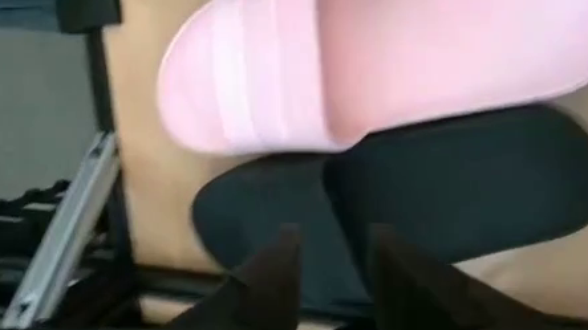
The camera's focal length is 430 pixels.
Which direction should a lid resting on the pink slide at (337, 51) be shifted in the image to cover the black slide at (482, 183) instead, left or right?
Right.
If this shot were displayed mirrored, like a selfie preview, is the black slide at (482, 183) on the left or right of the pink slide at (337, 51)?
Left.
